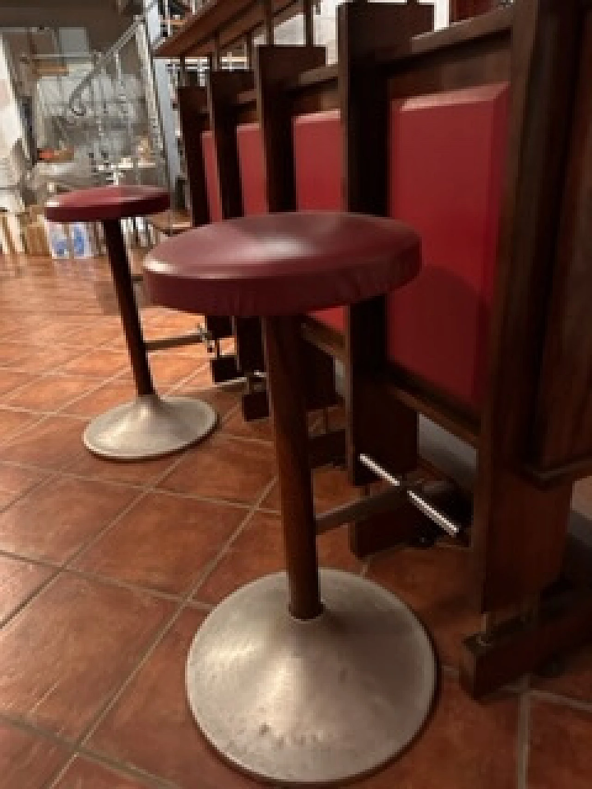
Question: Estimate the real-world distance between the round metal pedestal base seen at [311, 681] and the round padded seat seen at [281, 263]. Give it in m.
Answer: The distance is about 0.76 meters.

Question: Camera distance of the spot at pixel [555, 97], in m?
Answer: The depth is 1.00 meters.

Question: Is it the second bar stool seen at [149, 409] or the wooden stool column seen at [293, 461] that's farther from the camera?
Answer: The second bar stool is the farther one.

Question: Need depth of the round padded seat seen at [281, 263] from the camera. Give it in m.
Answer: Depth: 0.99 meters.

Question: Is the round metal pedestal base seen at [311, 681] more distant from the camera than 2 meters? Return a boolean.
Answer: false

Question: The spot at pixel [201, 527] or the spot at pixel [518, 472]: which one is farther away from the camera?
Answer: My answer is the spot at pixel [201, 527].

Question: At what distance from the camera does the spot at pixel [407, 676] appear, in m?
Answer: Somewhere near 1.40 meters.

